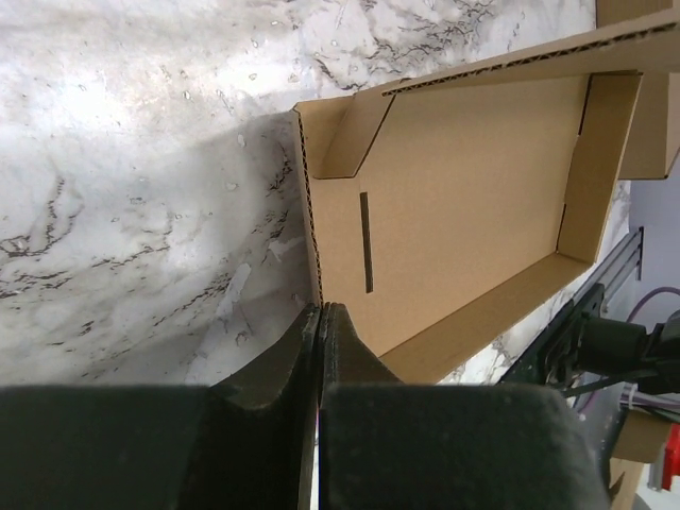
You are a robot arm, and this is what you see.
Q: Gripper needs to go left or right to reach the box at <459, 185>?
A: right
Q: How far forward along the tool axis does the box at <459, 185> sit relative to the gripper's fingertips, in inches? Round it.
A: ~4 inches
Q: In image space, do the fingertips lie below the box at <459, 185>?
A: yes
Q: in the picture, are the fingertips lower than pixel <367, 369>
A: no
